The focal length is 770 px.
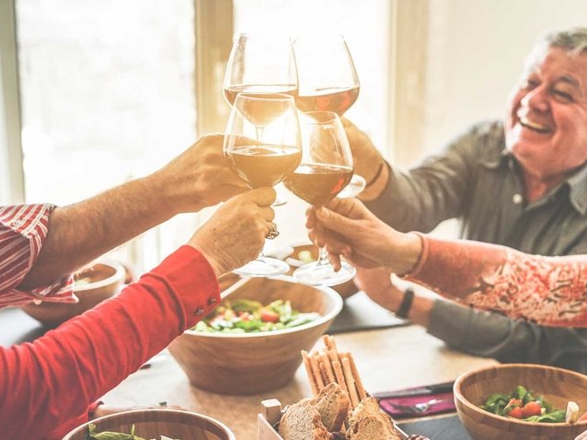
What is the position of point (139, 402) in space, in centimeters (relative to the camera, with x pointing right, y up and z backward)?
(-31, -37, -158)

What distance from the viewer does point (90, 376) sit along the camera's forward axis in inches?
42.5

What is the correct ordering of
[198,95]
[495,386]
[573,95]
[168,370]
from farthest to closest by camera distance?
1. [198,95]
2. [573,95]
3. [168,370]
4. [495,386]

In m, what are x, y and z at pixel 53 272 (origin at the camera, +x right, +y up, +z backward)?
(-0.47, -0.10, -1.52)

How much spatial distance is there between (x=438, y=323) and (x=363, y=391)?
0.63 metres

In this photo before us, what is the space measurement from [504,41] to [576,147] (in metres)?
1.75

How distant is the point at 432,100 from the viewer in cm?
391

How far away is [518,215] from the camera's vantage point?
2.29 m

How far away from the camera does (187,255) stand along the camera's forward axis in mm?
1142

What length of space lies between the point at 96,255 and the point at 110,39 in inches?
74.5

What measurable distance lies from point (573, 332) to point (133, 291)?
1283 millimetres

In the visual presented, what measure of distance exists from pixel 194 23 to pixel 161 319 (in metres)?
2.37

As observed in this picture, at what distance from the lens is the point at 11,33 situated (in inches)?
118

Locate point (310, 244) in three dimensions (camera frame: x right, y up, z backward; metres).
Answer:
(0.05, -0.07, -2.25)

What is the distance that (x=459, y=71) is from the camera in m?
3.86

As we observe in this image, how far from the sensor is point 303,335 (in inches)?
60.6

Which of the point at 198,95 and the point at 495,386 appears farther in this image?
the point at 198,95

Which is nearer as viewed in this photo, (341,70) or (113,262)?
(341,70)

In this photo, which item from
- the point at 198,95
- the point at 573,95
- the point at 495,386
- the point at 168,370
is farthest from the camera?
the point at 198,95

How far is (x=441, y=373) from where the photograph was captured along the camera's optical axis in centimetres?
172

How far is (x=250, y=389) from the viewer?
1.59 metres

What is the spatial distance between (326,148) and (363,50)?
8.66 ft

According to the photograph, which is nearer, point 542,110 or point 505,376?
point 505,376
